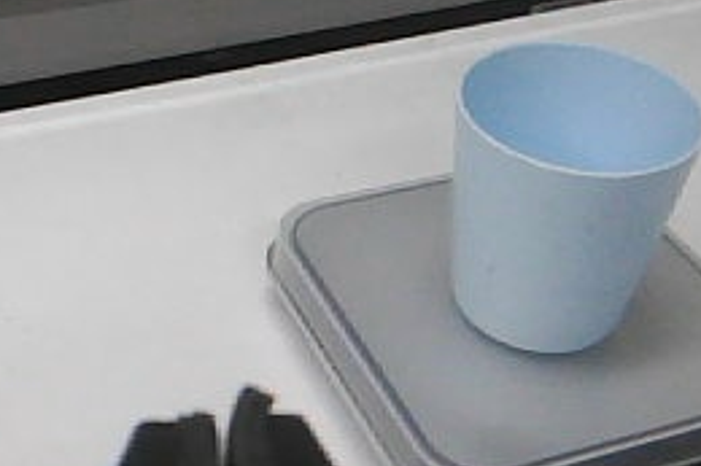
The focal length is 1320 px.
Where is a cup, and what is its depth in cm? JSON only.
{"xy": [578, 138], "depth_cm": 44.1}
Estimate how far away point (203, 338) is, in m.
0.494
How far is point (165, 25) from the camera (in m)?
0.627
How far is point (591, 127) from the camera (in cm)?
43.7
